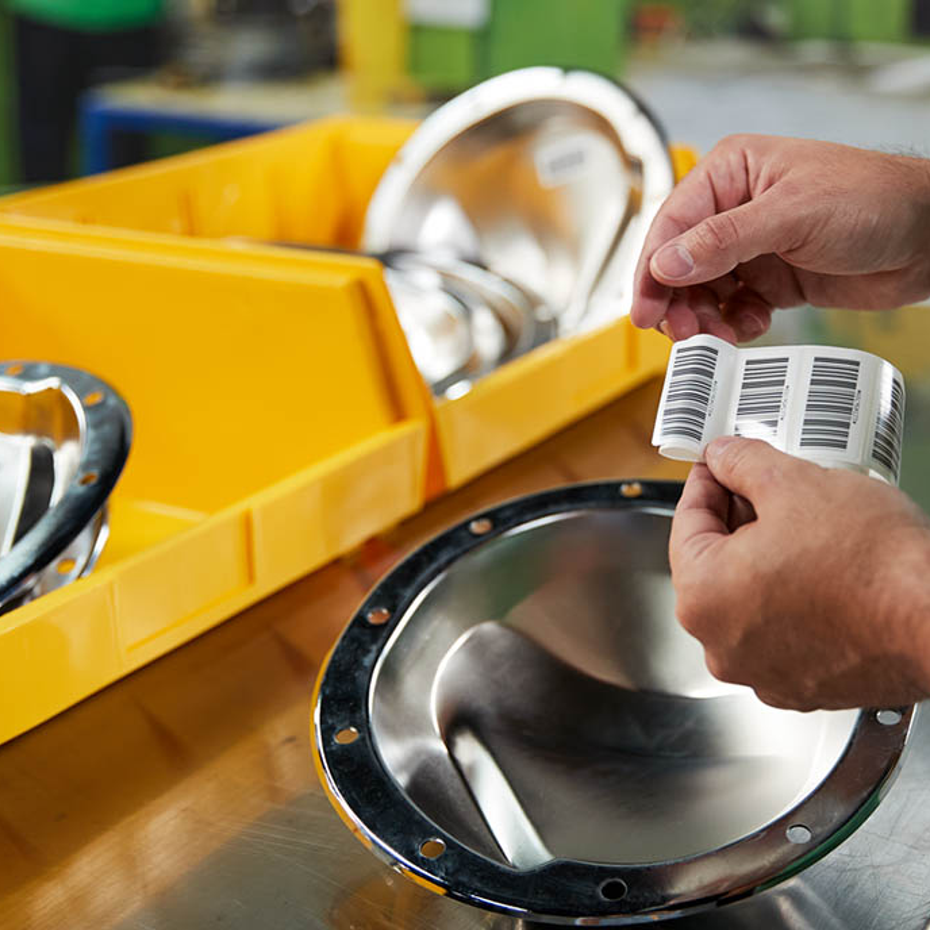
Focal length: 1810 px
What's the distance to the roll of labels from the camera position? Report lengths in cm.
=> 72.0 centimeters.
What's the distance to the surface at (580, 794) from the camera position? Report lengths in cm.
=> 75.9 centimeters.
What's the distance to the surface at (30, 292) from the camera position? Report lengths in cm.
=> 101.9 centimeters.
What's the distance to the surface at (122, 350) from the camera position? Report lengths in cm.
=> 100.6 centimeters.
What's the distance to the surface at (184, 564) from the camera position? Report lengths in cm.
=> 81.1 centimeters.
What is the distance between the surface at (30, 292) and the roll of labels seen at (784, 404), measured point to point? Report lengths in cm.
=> 51.0 centimeters.
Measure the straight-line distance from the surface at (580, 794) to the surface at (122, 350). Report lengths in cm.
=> 41.7 centimeters.
